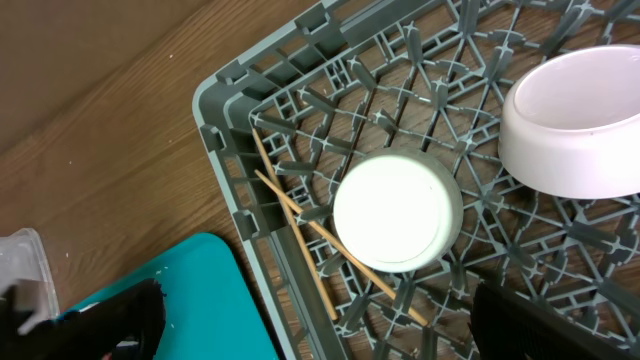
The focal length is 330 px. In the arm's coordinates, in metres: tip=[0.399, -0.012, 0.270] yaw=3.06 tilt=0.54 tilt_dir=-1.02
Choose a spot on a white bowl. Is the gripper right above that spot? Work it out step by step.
White bowl: at (570, 128)
Spot straight below the gripper: (392, 221)
Error right in the image ≈ 0.115 m
Error up in the image ≈ 0.068 m
Image right, in the arm's axes = (cos(yaw), sin(yaw)) = (cos(3.06), sin(3.06)) = (-0.997, 0.082)
Image up, in the arm's axes = (-sin(yaw), cos(yaw)) = (-0.082, -0.997)
Move = error right · image right + error up · image up = 0.115 · (-0.997, 0.082) + 0.068 · (-0.082, -0.997) = (-0.120, -0.058) m
New position = tip + move = (0.399, -0.012) + (-0.120, -0.058) = (0.279, -0.070) m
Distance to move = √((-0.120)² + (-0.058)²) = 0.133 m
Lined up (within 0.02 m)? 0.133 ≥ 0.02, so no
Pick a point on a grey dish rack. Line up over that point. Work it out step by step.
Grey dish rack: at (385, 73)
Spot straight below the gripper: (392, 221)
Error right in the image ≈ -0.020 m
Error up in the image ≈ 0.151 m
Image right, in the arm's axes = (cos(yaw), sin(yaw)) = (cos(3.06), sin(3.06)) = (-0.997, 0.082)
Image up, in the arm's axes = (-sin(yaw), cos(yaw)) = (-0.082, -0.997)
Move = error right · image right + error up · image up = -0.020 · (-0.997, 0.082) + 0.151 · (-0.082, -0.997) = (0.008, -0.152) m
New position = tip + move = (0.399, -0.012) + (0.008, -0.152) = (0.407, -0.164) m
Distance to move = √(0.008² + (-0.152)²) = 0.152 m
Lined up to begin with (within 0.02 m)? 0.152 ≥ 0.02, so no
